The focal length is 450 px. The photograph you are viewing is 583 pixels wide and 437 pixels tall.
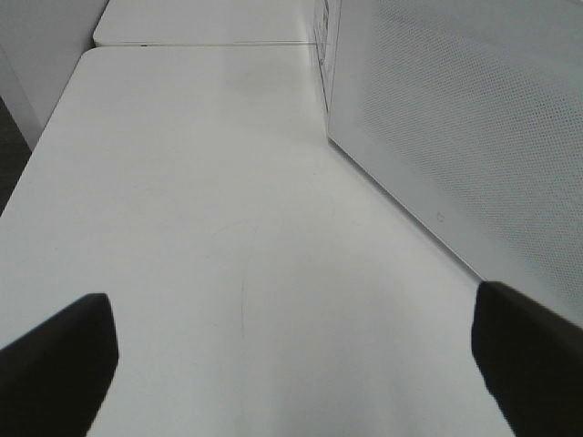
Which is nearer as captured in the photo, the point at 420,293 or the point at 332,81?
the point at 420,293

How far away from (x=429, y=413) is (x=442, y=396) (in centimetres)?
1.7

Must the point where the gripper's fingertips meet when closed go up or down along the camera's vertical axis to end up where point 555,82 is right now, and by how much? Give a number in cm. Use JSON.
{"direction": "up", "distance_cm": 10.1}

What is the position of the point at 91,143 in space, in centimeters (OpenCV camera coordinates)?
(-23.4, -6.5, 53.4)

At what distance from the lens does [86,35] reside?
69.4cm

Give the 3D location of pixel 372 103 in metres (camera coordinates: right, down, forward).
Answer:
(0.080, -0.092, 0.435)

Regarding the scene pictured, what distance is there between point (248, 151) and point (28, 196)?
23.6 cm

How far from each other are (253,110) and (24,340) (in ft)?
1.66

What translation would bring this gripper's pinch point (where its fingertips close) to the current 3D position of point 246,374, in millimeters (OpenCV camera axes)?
(-33, 103, 225)

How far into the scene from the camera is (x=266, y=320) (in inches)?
14.85

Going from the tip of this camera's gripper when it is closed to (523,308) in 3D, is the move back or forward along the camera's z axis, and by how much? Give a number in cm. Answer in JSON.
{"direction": "back", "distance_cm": 2.0}

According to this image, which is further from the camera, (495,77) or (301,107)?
(301,107)

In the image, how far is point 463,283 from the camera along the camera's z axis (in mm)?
403

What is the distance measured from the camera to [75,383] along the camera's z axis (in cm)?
10.0

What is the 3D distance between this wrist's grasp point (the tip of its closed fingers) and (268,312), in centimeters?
27.0

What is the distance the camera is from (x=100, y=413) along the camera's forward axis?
0.33 m

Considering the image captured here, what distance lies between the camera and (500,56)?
297 mm

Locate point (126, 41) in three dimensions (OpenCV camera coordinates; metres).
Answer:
(-0.251, -0.241, 0.694)

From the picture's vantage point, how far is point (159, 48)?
0.68 meters

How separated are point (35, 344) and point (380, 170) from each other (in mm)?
411

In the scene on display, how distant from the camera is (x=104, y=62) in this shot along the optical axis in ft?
2.15

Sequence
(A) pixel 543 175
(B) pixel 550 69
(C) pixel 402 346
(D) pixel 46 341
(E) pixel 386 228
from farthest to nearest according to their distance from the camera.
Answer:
(E) pixel 386 228 → (C) pixel 402 346 → (A) pixel 543 175 → (B) pixel 550 69 → (D) pixel 46 341

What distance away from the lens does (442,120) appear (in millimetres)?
364

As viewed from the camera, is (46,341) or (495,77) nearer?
(46,341)

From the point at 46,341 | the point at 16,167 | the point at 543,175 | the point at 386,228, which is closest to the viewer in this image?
the point at 46,341

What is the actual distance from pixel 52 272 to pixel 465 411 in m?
0.36

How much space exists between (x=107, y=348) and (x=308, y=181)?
1.268ft
